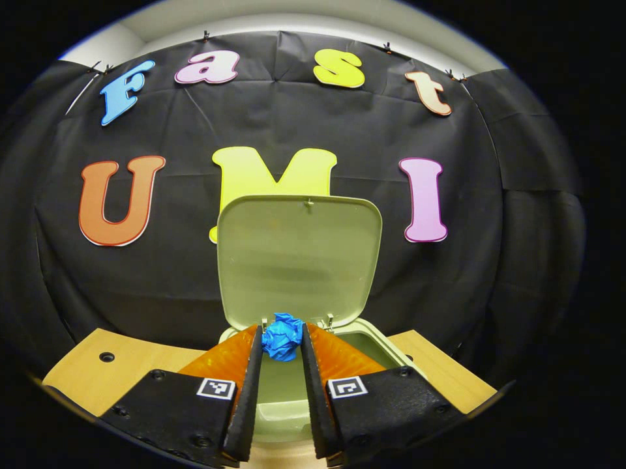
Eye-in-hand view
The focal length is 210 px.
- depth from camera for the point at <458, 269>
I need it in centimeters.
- about 60.7 cm
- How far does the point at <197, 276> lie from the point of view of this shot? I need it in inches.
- about 16.9 in
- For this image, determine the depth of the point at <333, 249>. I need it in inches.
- about 8.3 in
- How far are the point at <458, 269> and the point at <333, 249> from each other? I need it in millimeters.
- about 654 mm
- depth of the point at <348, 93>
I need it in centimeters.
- about 53.0 cm
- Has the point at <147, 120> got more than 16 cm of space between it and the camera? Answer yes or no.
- yes
